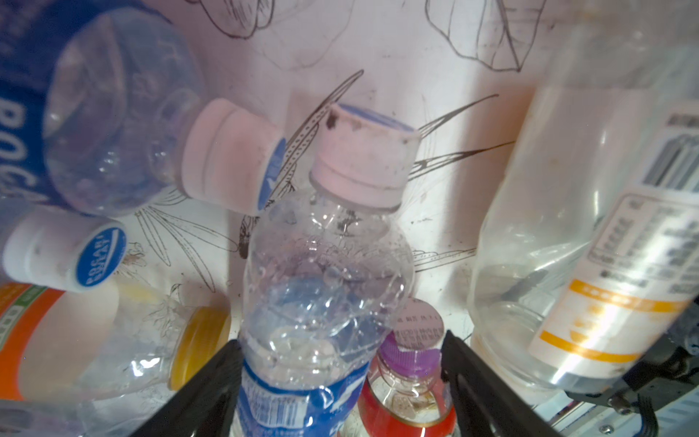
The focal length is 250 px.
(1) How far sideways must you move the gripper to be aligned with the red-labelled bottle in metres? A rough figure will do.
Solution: 0.03 m right
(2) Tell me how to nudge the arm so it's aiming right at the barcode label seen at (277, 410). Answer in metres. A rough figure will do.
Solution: 0.03 m left, 0.02 m down
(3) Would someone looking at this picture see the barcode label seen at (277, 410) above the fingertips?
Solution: no
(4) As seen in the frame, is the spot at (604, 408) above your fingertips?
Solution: no
